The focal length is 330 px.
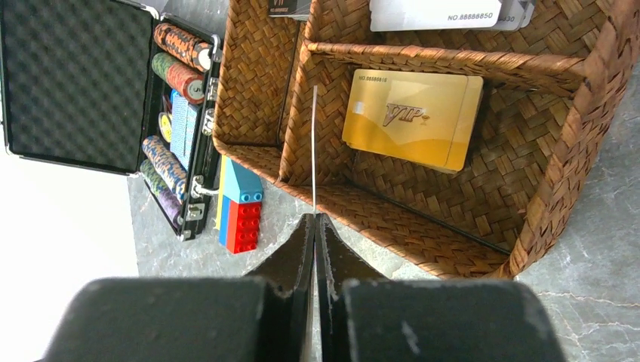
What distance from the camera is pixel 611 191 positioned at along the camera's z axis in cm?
16.5

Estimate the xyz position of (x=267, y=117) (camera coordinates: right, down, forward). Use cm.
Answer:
(-5.2, -6.7, 33.4)

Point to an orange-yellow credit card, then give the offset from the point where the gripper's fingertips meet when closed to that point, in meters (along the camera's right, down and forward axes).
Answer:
(413, 118), offset (0.062, -0.058, 0.059)

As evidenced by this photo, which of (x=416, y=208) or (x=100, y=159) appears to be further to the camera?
(x=100, y=159)

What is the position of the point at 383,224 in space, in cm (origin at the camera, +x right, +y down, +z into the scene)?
(3.8, 2.5, 19.4)

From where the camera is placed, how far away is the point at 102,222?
0.83 meters

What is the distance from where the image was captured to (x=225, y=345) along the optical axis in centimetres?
2.9

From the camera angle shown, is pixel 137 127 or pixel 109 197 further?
pixel 109 197

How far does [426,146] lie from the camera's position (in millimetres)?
202

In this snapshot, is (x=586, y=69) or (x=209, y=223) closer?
(x=586, y=69)

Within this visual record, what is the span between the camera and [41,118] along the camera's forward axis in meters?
0.54

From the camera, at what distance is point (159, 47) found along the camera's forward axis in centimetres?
51.6

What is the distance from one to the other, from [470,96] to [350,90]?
0.09 meters

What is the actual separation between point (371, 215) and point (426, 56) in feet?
0.33

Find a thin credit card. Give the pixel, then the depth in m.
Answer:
[314, 143], 0.231 m

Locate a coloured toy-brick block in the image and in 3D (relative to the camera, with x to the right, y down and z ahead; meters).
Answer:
(241,207), at (-0.088, 0.029, 0.375)

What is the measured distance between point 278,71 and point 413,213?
194mm

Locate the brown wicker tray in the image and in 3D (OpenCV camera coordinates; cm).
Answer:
(573, 151), at (9.5, -1.2, 12.0)

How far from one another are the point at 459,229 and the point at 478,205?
0.064 feet

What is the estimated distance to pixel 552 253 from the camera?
0.605 feet

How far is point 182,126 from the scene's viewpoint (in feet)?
1.60
